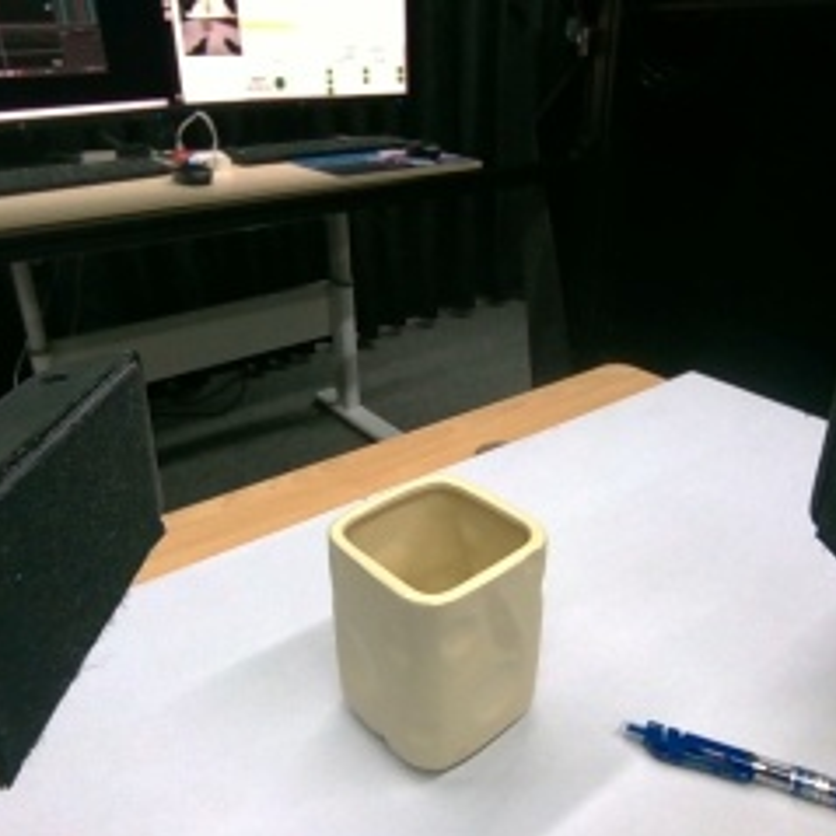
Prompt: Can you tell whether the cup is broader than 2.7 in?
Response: yes

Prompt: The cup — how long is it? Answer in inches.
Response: 5.3 in

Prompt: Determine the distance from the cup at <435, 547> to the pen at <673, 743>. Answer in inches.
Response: 5.8 in

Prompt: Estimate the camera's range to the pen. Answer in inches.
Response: 14.2 in

